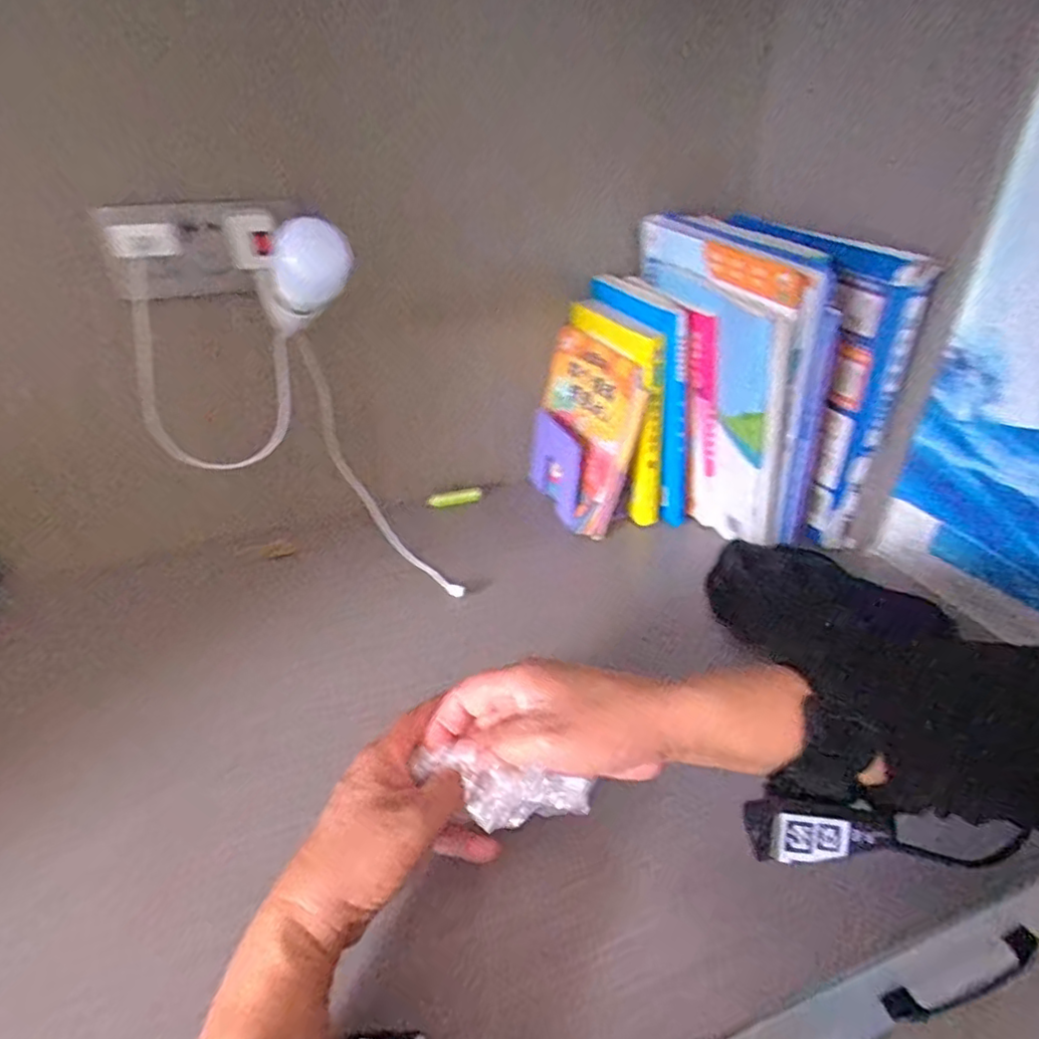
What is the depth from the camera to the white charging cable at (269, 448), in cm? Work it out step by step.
Edges: (132, 301), (464, 593)
Physical size across the line of sight ≈ 42.4 cm
Size in pixels = sqrt((464 - 132)^2 + (593 - 301)^2) = 442 px
Focal length ≈ 630 px
Depth = focal length * physical size / size in pixels = 630 * 42.4 / 442 = 60.4 cm
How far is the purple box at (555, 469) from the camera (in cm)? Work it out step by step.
Edges: (540, 408), (574, 531)
Physical size across the line of sight ≈ 15.0 cm
Size in pixels = sqrt((574 - 540)^2 + (531 - 408)^2) = 128 px
Depth = focal length * physical size / size in pixels = 630 * 15.0 / 128 = 73.8 cm
